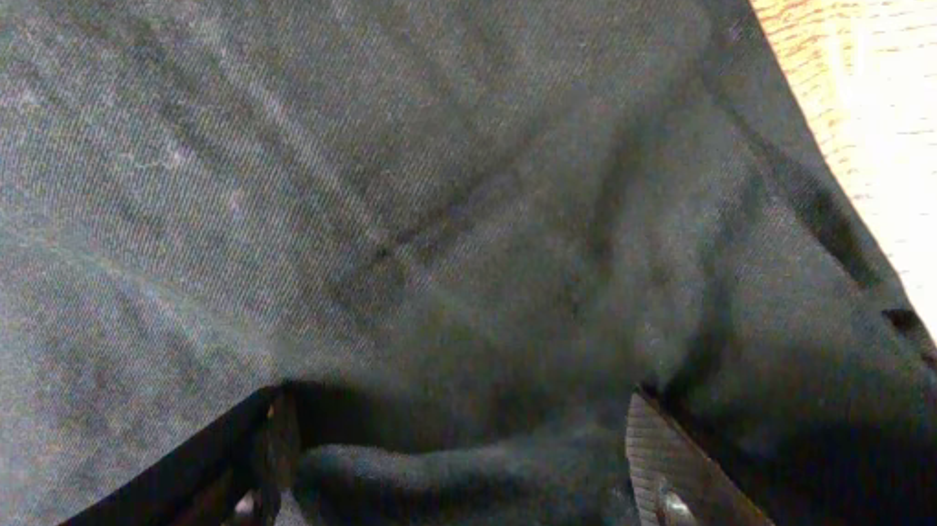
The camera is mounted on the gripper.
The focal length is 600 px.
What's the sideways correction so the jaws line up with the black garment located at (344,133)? Left: 18 millimeters
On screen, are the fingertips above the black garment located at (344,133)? No
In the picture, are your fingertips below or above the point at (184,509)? Above
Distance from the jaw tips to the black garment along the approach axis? Approximately 16 millimeters
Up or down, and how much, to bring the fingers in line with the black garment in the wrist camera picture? Up: 42 millimeters
